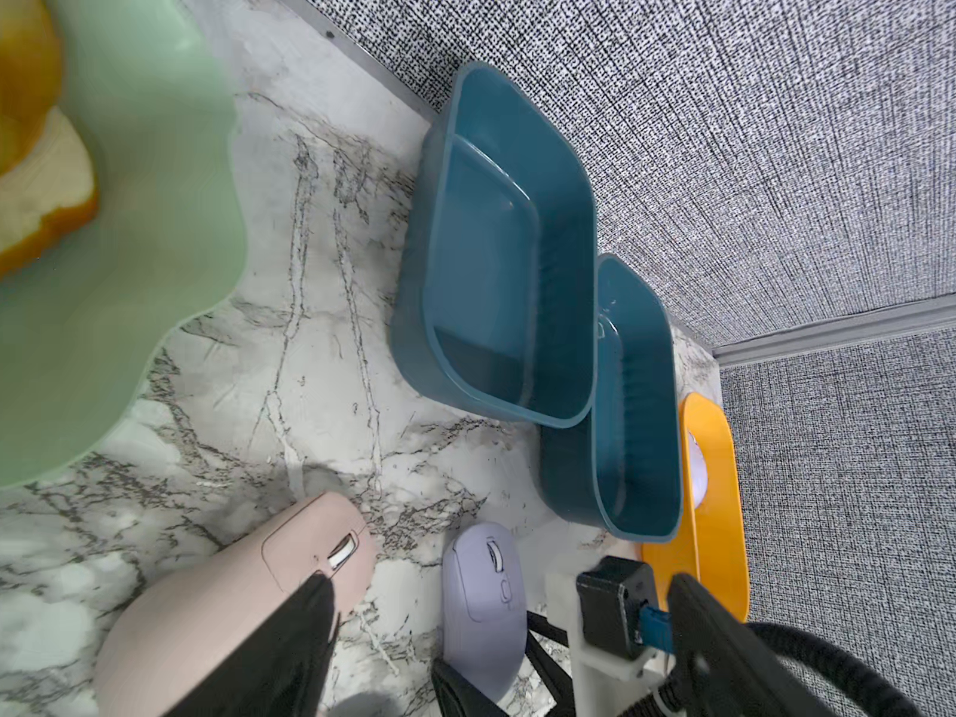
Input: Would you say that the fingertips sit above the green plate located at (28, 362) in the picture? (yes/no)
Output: no
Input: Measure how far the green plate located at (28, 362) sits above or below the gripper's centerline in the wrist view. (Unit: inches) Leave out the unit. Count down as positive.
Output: -1.0
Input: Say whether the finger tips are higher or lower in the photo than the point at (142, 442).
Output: lower
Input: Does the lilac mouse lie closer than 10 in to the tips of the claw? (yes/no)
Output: yes
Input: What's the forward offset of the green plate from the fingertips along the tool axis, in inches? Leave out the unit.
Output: 2.6
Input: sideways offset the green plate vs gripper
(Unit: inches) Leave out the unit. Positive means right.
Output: -6.5
